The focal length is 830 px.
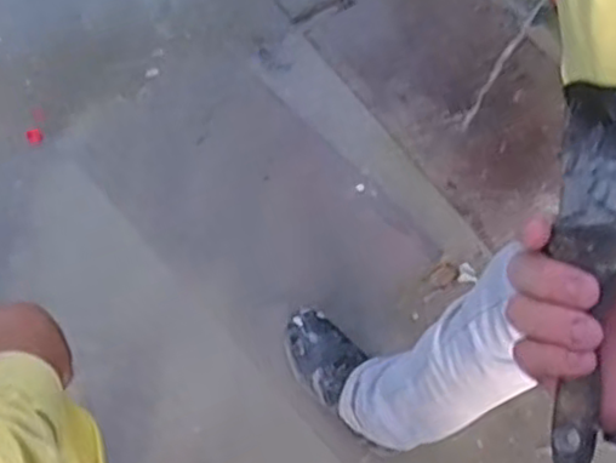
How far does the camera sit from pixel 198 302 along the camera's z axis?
1455 millimetres

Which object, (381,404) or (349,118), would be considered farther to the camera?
(349,118)

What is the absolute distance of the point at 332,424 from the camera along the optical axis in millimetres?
1373

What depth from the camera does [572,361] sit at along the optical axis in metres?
0.39

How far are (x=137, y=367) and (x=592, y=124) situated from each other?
1.11 meters

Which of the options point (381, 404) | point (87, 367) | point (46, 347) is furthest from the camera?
point (87, 367)

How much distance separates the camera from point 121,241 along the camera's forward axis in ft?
4.96

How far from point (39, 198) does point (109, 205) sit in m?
0.13

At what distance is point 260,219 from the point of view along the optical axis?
1.53 metres

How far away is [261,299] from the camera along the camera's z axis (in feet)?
4.77

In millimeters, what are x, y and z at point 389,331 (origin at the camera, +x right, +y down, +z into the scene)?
(144, 175, 1451)

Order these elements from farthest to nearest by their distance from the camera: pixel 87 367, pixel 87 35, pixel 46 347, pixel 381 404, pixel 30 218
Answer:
1. pixel 87 35
2. pixel 30 218
3. pixel 87 367
4. pixel 381 404
5. pixel 46 347

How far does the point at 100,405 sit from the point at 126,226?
0.33 meters

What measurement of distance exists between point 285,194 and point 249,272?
17.5 centimetres

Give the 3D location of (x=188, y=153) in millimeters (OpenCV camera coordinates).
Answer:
(-229, -151, 1603)

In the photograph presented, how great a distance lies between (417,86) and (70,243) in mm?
734

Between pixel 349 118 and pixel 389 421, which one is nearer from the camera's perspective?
pixel 389 421

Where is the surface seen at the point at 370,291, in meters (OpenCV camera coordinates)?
(0.113, 0.108, 1.495)

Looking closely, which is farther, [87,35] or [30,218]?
[87,35]

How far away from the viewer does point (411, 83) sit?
65.38 inches

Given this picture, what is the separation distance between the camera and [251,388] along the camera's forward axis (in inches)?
55.13

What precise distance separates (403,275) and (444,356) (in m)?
0.47

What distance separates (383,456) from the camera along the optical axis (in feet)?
4.43
